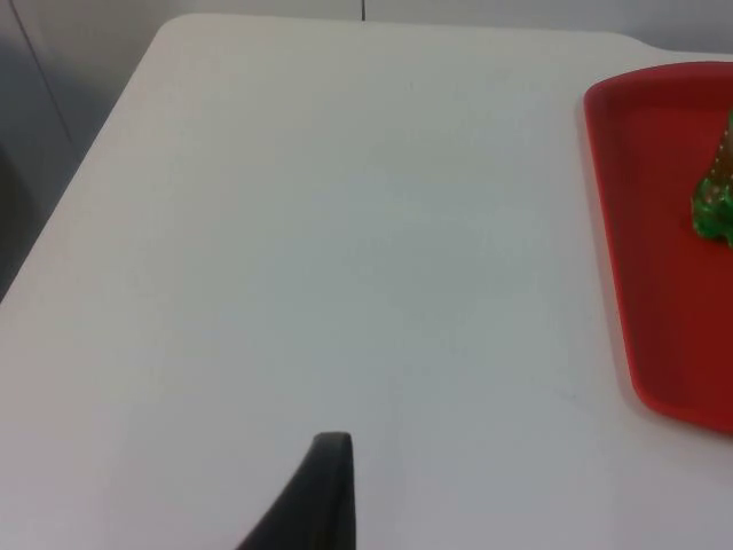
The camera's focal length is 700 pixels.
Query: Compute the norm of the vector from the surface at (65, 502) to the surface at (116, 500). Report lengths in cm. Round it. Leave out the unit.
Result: 3
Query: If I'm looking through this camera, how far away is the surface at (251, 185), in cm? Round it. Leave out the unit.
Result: 58
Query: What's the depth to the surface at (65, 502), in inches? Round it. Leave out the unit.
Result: 16
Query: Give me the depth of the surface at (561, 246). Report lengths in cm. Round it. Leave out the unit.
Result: 53
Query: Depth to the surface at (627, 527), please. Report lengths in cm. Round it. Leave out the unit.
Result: 39
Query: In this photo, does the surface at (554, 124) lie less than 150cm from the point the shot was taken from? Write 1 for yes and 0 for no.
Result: 1
